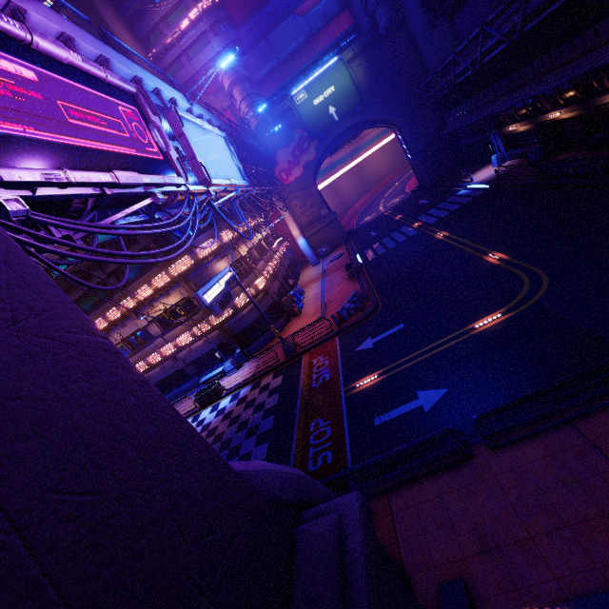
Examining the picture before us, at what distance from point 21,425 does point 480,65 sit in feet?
105

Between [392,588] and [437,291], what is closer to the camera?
[392,588]

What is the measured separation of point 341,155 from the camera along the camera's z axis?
195ft

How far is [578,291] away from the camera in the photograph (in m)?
11.0

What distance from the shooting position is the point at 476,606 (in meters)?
5.82

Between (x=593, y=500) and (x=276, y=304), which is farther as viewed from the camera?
(x=276, y=304)

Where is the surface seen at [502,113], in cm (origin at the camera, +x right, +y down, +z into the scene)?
(1711, -1646, 2627)

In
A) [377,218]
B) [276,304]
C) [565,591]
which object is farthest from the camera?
[377,218]

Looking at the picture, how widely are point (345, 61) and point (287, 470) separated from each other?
43007 millimetres

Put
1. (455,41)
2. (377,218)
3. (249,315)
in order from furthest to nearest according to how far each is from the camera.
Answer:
(377,218) > (455,41) > (249,315)

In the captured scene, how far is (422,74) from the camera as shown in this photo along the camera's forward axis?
117 ft

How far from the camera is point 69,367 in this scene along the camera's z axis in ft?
8.66

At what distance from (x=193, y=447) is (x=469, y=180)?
36.4 m

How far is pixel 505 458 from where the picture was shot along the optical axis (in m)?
7.66

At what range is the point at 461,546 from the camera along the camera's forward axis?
22.0ft

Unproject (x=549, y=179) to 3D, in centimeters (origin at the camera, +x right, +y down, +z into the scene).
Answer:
(1611, -823, 2002)

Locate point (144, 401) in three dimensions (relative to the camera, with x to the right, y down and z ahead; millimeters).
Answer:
(-1635, 985, 3105)

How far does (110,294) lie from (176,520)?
26427mm

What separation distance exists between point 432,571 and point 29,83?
12.7 m

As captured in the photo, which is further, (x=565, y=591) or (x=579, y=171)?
(x=579, y=171)

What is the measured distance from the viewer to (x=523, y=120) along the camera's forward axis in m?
24.6

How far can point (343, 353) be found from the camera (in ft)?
56.4

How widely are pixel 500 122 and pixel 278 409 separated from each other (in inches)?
1243
